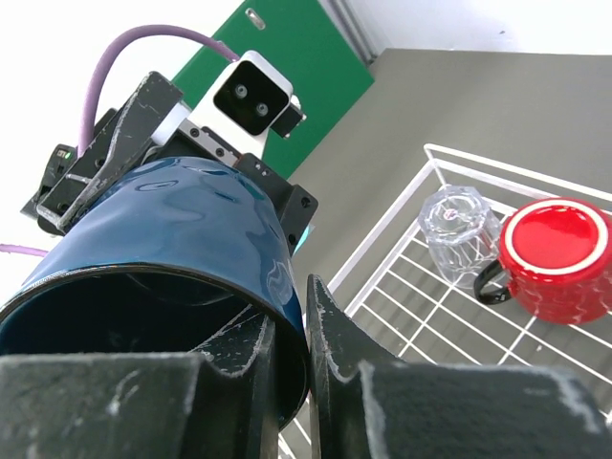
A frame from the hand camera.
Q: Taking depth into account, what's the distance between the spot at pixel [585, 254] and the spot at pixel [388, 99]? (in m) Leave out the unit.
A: 0.539
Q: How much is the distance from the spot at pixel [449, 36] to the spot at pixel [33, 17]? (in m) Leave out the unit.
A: 0.696
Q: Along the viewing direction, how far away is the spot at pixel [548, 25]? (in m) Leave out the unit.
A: 0.540
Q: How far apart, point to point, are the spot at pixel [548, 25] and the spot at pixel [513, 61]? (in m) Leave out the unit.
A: 0.070
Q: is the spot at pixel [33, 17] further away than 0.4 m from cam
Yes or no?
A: Yes
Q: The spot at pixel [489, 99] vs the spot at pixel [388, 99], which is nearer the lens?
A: spot at pixel [489, 99]
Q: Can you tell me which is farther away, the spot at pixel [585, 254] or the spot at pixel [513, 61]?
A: spot at pixel [513, 61]
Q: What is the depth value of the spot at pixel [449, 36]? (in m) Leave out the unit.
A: 0.688
